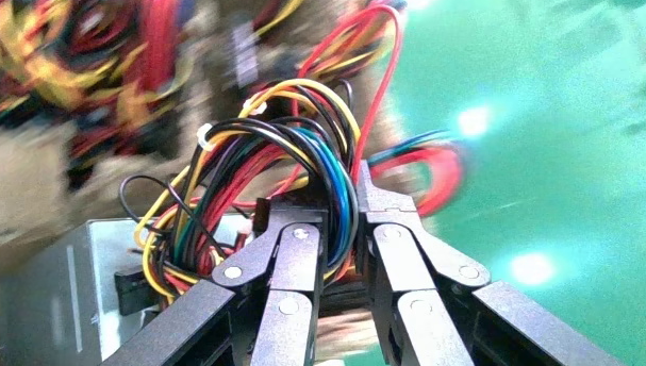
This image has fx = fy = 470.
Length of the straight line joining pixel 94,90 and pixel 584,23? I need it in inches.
About 144.4 in.
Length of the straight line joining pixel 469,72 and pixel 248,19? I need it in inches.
About 81.0 in.
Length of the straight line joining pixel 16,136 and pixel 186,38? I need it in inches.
About 3.6 in.
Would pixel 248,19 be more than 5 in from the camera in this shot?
Yes.
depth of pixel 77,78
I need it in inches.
About 7.8 in.
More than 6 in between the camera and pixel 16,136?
Yes.
